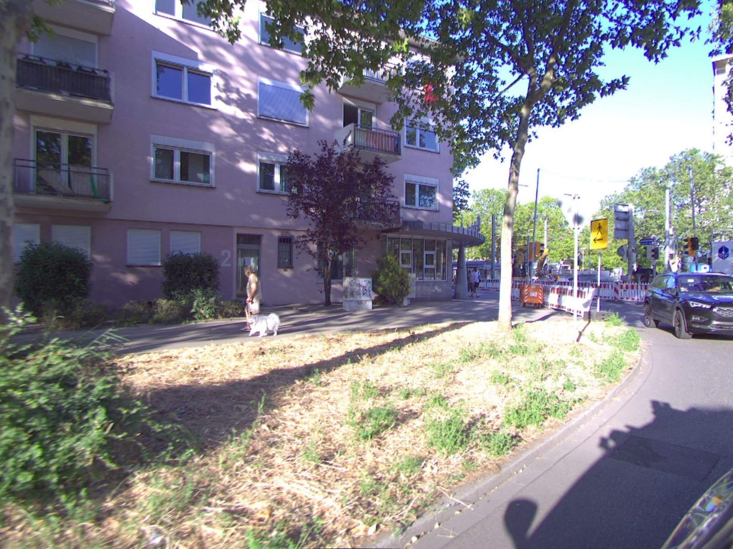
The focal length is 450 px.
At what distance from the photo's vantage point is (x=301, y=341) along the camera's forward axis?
8432mm

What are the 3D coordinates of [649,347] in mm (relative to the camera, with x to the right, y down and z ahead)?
(5906, 1465, 9724)

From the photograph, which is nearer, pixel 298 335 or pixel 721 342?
pixel 298 335

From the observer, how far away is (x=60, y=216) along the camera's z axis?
13.8 metres

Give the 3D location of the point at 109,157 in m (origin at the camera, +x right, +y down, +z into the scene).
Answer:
(-8.33, -3.66, 14.43)

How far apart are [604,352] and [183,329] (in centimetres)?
881

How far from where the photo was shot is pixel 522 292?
2178 centimetres

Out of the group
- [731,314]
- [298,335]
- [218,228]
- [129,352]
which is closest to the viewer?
[129,352]

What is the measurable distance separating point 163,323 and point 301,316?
12.6 feet

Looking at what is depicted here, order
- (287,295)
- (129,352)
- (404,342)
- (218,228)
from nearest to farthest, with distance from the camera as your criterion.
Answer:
(129,352)
(404,342)
(218,228)
(287,295)

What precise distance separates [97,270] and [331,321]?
314 inches

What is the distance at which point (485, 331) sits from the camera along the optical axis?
33.8 ft

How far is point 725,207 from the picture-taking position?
5889 cm

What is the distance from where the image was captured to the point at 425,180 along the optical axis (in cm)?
2172

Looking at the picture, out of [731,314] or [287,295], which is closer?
[731,314]

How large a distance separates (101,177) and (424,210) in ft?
44.2

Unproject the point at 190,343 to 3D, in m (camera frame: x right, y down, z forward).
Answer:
(-3.40, 1.29, 8.71)

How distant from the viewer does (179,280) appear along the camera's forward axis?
45.5 feet

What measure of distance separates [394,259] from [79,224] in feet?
36.1

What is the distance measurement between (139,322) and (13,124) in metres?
9.47

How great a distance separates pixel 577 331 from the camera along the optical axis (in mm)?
10286

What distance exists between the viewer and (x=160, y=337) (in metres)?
9.31
